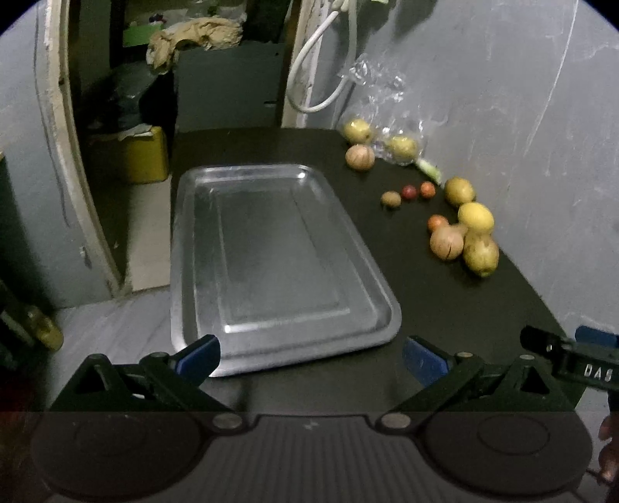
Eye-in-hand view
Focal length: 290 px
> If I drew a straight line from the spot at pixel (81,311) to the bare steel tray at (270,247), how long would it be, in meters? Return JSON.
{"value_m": 1.169}
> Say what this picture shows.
A gripper faces a dark table holding an empty metal tray and an assortment of fruit and vegetables, some in clear plastic bags, beside a grey wall and an open doorway.
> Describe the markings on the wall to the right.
Pale scratches and faint cracks
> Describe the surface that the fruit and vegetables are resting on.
They are resting on a dark, smooth tabletop against a grey wall.
